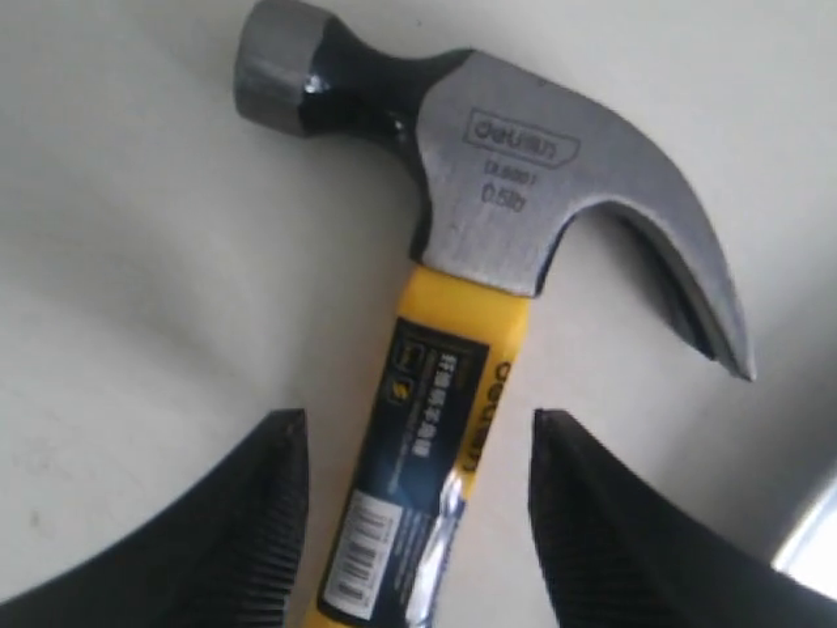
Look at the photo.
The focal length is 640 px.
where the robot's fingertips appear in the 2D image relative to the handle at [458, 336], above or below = below
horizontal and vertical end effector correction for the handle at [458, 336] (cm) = 0.6 right; 2.1 up
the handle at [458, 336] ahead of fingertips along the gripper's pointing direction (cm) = 0.7
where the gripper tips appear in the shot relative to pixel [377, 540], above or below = above
